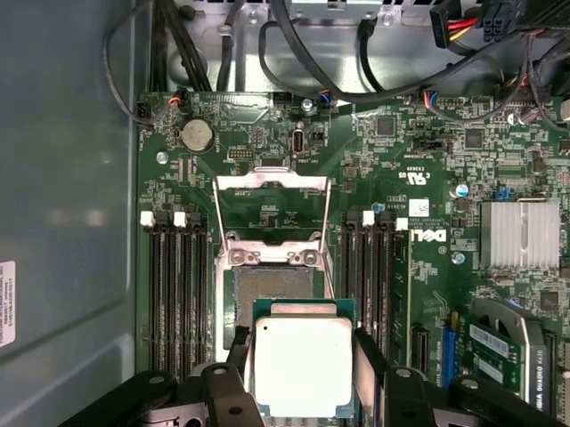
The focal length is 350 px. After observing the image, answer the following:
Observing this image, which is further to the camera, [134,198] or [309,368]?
[134,198]

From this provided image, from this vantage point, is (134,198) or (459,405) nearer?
(459,405)

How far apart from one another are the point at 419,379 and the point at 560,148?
21.5 cm

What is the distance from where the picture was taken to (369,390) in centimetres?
12.0

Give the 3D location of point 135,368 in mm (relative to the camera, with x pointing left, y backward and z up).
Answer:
(98, -233, -99)

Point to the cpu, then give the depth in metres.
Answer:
[303, 378], 0.148 metres

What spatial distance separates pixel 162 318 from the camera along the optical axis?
232 millimetres

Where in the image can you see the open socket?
[272,298]

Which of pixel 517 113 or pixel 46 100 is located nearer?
pixel 46 100

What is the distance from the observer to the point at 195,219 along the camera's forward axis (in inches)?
8.40

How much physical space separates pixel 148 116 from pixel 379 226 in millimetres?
164

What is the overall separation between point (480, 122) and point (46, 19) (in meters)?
0.246

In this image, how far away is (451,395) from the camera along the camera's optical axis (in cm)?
10.4

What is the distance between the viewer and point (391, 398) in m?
0.090

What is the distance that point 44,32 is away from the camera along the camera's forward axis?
145mm

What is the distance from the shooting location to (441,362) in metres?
0.231

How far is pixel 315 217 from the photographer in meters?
0.233

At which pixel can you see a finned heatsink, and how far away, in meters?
(518, 233), 0.219 meters

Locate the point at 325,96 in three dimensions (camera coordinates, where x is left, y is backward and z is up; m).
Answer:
(-0.025, -0.210, 0.074)

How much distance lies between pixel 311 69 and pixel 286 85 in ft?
0.145
